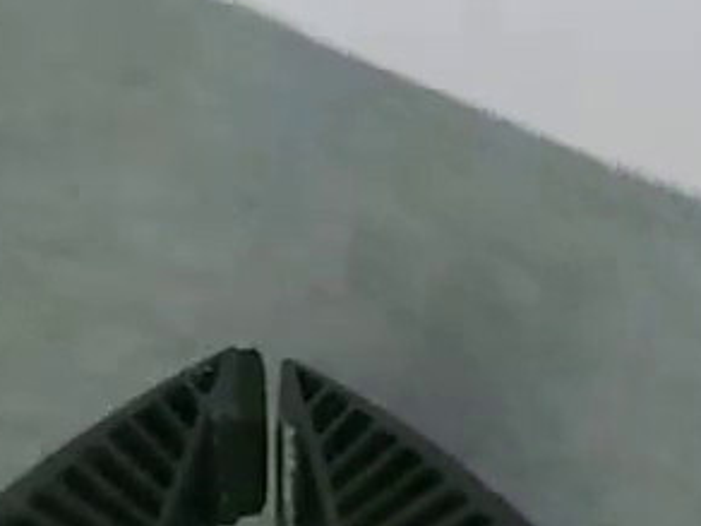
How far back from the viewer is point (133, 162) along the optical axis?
0.390 meters

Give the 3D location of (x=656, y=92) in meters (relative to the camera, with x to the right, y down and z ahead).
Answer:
(0.129, -0.072, 0.453)

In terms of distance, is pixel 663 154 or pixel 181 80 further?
pixel 663 154

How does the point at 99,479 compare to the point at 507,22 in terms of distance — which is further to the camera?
the point at 507,22

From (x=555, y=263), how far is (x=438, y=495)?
363 mm

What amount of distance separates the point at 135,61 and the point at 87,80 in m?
0.022

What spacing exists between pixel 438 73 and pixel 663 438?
17.8 cm

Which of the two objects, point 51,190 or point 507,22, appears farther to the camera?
point 507,22

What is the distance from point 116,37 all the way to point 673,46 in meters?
0.219

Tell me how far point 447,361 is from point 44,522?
0.324 meters

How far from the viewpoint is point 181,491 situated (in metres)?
0.108

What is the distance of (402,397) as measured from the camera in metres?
0.400

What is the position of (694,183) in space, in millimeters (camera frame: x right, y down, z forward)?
(159, -37, 502)

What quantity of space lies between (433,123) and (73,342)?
184 millimetres

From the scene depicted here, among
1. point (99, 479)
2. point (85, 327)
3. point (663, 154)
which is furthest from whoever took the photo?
point (663, 154)

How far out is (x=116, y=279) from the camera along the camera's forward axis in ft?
1.212

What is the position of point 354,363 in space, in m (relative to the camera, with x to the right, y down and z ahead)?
(0.001, 0.037, 0.397)

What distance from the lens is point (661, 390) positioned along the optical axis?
45.5 cm

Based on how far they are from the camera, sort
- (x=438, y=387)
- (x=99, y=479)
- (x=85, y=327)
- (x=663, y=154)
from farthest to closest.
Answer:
(x=663, y=154), (x=438, y=387), (x=85, y=327), (x=99, y=479)

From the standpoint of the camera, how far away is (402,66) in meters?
0.465

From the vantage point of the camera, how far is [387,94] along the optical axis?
454 mm

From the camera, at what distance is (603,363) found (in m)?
0.447

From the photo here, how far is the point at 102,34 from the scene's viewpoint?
40.6cm
